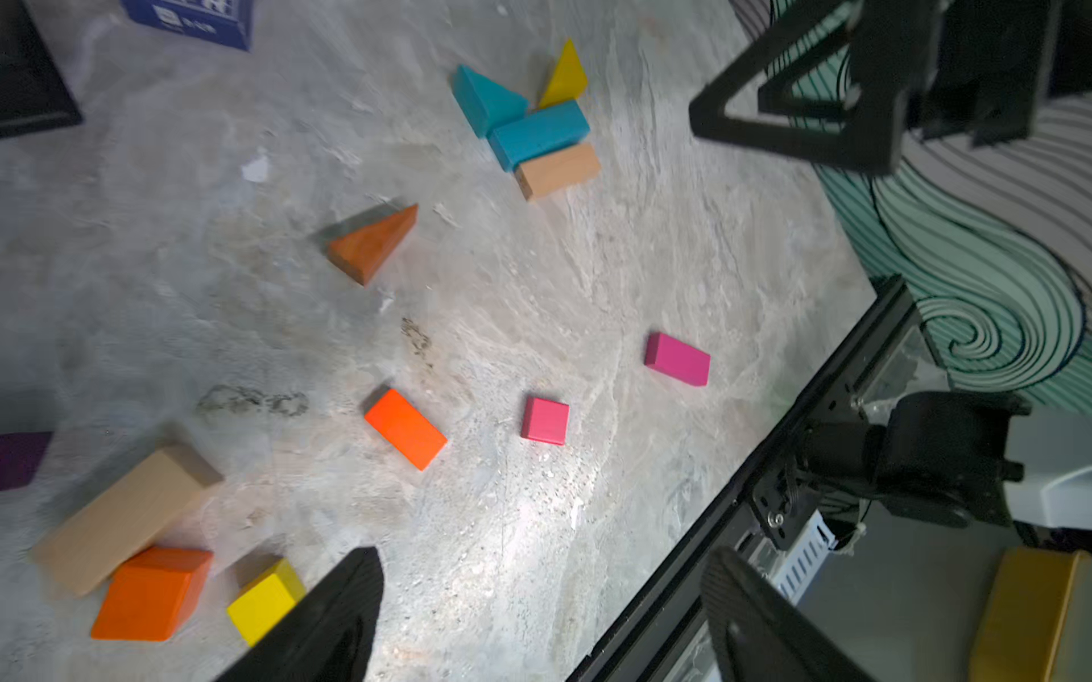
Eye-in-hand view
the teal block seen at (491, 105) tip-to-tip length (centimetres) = 5
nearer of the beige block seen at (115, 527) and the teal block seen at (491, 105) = beige block
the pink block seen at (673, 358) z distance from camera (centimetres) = 34
